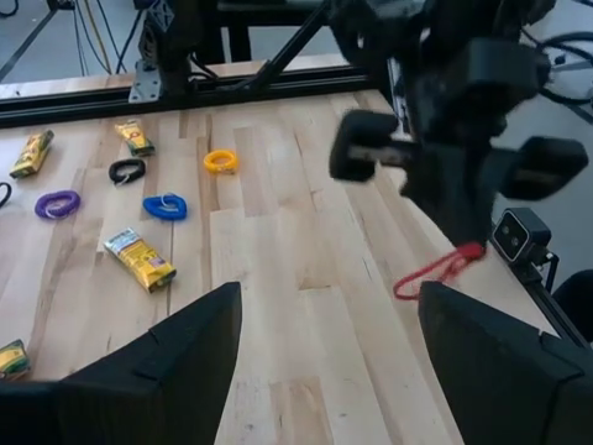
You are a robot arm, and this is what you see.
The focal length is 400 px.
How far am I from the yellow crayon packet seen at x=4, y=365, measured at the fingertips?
13.9 in
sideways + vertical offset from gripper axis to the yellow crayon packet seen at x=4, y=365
left 10.1 in; down 6.6 in
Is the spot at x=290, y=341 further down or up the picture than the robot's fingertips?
down
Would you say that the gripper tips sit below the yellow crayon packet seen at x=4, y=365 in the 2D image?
no
